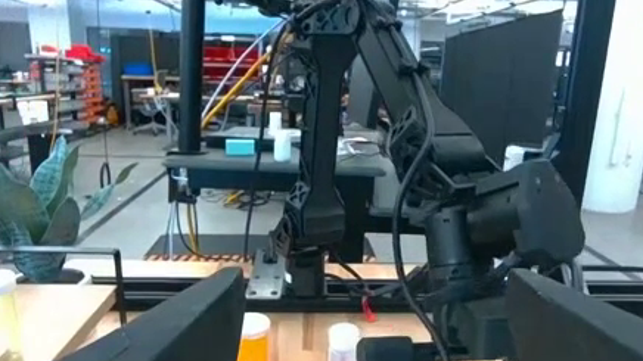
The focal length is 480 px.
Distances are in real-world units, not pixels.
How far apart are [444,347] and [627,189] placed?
4.00 metres

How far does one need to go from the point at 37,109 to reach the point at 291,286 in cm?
408.4

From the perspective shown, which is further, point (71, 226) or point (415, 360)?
point (71, 226)

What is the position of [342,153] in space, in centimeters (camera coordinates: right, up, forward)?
(4.7, 5.7, 104.4)

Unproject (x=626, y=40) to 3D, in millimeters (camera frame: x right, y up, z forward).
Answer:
(2203, 1013, 3418)

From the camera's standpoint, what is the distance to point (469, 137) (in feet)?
1.41

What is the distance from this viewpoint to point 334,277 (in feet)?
2.34

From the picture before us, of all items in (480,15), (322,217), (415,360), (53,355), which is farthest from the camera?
(480,15)

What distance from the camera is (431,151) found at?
40.0 centimetres

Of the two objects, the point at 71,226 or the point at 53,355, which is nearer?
the point at 53,355

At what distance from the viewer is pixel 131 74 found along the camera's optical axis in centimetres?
472.5

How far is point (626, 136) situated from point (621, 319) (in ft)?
13.65

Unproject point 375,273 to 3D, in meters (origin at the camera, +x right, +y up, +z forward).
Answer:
(0.087, -0.150, 0.762)

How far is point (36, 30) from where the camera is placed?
454.0 centimetres

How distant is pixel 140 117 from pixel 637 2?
4342 millimetres

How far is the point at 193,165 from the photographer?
3.249ft

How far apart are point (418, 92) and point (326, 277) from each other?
1.175 ft

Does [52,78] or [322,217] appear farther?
[52,78]

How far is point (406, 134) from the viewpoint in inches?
16.67

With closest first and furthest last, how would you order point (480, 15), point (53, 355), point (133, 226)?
point (53, 355), point (133, 226), point (480, 15)

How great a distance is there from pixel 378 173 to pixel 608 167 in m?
3.38

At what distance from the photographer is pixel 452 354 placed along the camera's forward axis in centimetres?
36.4

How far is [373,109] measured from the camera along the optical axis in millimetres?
886
